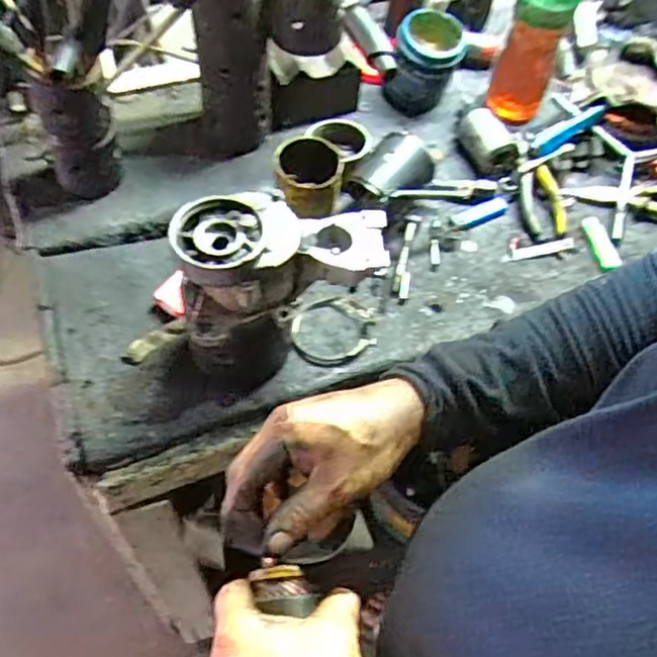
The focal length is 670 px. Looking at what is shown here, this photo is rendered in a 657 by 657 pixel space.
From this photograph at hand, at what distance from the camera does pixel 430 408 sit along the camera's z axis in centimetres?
44.3

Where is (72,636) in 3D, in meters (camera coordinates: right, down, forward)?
(-0.471, 0.565, 1.233)

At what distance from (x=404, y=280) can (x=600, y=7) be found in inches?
25.61

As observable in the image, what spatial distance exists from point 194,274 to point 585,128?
0.597 meters

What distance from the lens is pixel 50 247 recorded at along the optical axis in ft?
2.524

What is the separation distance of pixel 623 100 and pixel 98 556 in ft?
3.946

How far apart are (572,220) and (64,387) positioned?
65.3 cm

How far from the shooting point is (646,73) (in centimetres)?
90.7

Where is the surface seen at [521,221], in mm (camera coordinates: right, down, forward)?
(251, -139, 875)

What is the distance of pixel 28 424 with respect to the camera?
1.479 meters

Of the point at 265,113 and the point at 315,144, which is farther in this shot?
the point at 265,113

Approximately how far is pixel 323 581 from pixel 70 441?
13.45 inches

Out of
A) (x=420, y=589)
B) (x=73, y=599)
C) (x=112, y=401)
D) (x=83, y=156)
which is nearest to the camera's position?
(x=420, y=589)

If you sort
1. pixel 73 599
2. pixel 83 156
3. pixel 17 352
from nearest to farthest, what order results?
1. pixel 83 156
2. pixel 73 599
3. pixel 17 352

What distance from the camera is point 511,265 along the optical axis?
833mm

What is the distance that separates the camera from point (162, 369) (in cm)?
72.0

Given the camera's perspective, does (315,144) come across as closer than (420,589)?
No

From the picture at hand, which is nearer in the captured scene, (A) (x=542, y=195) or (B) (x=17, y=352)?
(A) (x=542, y=195)

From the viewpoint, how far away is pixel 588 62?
3.557ft

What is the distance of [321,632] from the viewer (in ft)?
1.301

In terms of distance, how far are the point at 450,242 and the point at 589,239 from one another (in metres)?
0.181

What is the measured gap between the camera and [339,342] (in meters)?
0.756

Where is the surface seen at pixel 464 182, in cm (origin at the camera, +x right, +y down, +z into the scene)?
(17.6, -18.9, 87.1)
